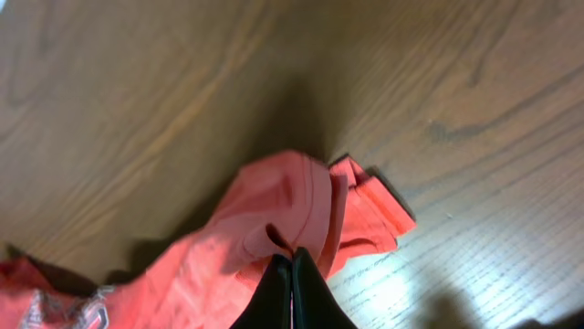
What's the camera depth reading for point (x=109, y=223) in centimetres? 40.7cm
Quick one: depth of point (x=467, y=150) in centimetres? 26.2cm
Estimate how far point (x=576, y=161) lies from point (x=489, y=24) in the physical scene. Measure in centimetres. 13.2cm
Check whether point (x=358, y=315) lies at a greater depth than point (x=151, y=93). no
hey which is further back, point (x=214, y=187) or point (x=489, y=24) point (x=214, y=187)
From the camera, how far is point (x=576, y=161) in centimetres? 23.9cm
